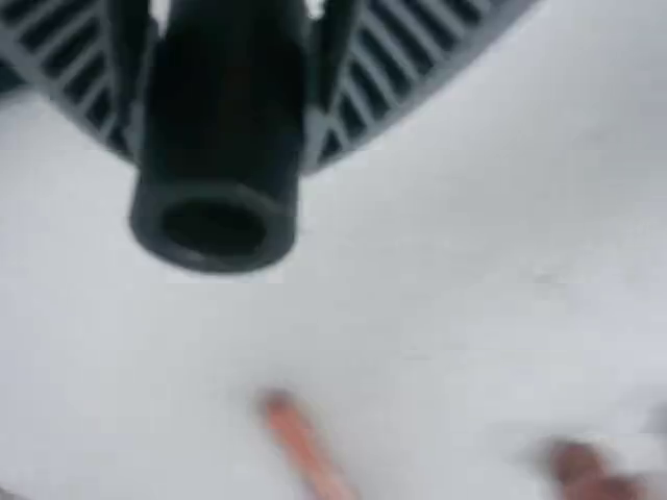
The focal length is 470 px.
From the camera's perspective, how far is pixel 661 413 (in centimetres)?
20.7

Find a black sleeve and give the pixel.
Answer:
(215, 157)
